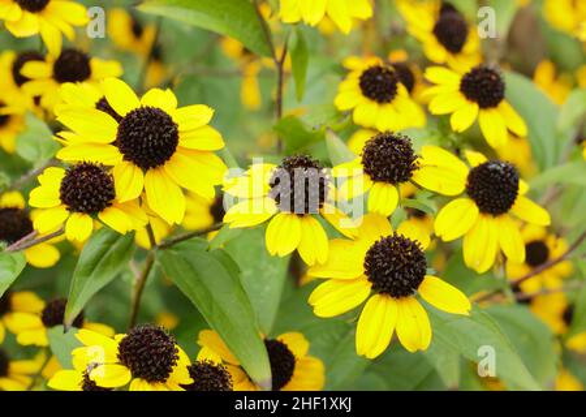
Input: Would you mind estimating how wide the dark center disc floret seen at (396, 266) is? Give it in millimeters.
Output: 14
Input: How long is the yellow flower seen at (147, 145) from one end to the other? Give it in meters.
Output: 0.041
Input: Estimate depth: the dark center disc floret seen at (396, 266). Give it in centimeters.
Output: 33.7
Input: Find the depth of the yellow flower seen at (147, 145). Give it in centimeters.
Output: 34.4
